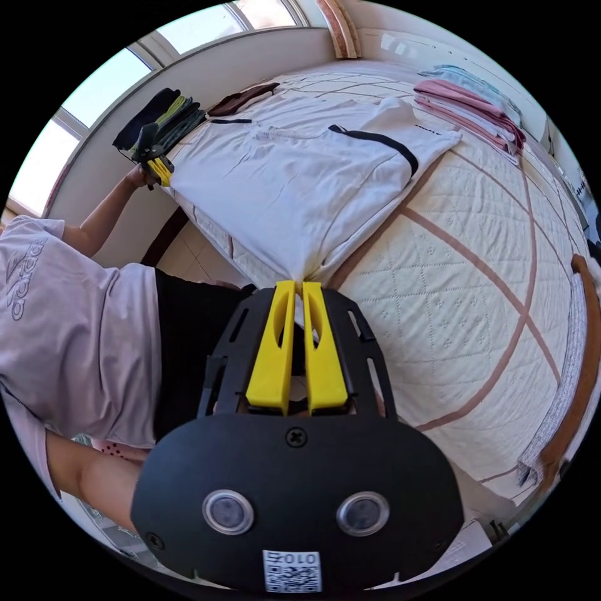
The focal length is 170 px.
| depth of the spot at pixel x=313, y=294 (cm) | 10.8 |
| depth to the spot at pixel x=308, y=184 (cm) | 17.6 |
| measured depth of the spot at pixel x=335, y=245 (cm) | 15.7 |
| the spot at pixel x=330, y=317 z distance from camera (cm) | 9.2 |
| direct distance the spot at pixel x=330, y=317–the spot at pixel x=335, y=245 (cm) | 9.2 |
| the spot at pixel x=364, y=280 distance from viewpoint (cm) | 15.4 |
| the spot at pixel x=443, y=392 distance to camera (cm) | 12.0 |
| estimated 3D distance, the spot at pixel x=443, y=392 to the spot at pixel x=422, y=421 (cm) | 4.7 |
